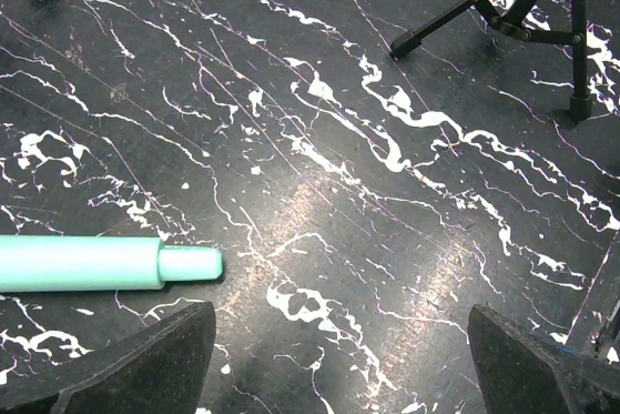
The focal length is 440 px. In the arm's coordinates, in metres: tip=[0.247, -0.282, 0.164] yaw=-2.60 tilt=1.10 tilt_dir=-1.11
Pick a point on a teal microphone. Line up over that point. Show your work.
Teal microphone: at (36, 263)
Where the gripper would land: (308, 335)
Gap right in the image ≈ -0.158 m
Gap up in the image ≈ 0.036 m
Image right, in the arm's axes = (cos(yaw), sin(yaw)) = (cos(-2.60), sin(-2.60)) = (-0.857, -0.516)
Image up, in the arm's axes = (-sin(yaw), cos(yaw)) = (0.516, -0.857)
Move = gap right · image right + gap up · image up = -0.158 · (-0.857, -0.516) + 0.036 · (0.516, -0.857) = (0.154, 0.051) m
Target = tip + move = (0.247, -0.282) + (0.154, 0.051) = (0.401, -0.231) m
Distance to move = √(0.154² + 0.051²) = 0.162 m
Lined up to begin with (within 0.02 m)? 0.162 ≥ 0.02, so no
